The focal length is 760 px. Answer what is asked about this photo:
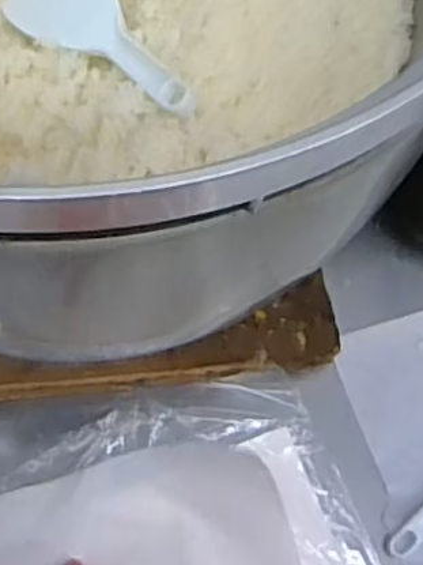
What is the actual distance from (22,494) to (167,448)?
11.8cm

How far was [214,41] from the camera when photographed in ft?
1.328

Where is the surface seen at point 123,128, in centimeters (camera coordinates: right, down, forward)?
(-4.5, -7.8, 38.0)

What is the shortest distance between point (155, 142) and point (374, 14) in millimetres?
170

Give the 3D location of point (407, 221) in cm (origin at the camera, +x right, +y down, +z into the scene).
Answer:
(17.2, -5.5, 68.9)

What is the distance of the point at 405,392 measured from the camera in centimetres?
66.4

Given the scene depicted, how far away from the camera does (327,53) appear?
42.3cm

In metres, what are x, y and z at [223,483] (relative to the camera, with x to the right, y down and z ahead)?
(0.008, 0.156, 0.597)

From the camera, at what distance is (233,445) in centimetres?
61.1

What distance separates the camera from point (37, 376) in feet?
1.943

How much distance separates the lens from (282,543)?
0.586 meters

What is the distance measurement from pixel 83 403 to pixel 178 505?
11.4cm

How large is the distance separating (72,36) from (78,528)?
1.179ft

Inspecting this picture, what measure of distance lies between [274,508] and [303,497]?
0.096 ft

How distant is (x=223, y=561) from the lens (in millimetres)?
578

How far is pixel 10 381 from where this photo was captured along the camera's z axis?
59.1cm

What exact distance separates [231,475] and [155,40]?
0.340 meters

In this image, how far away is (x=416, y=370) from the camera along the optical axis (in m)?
0.673
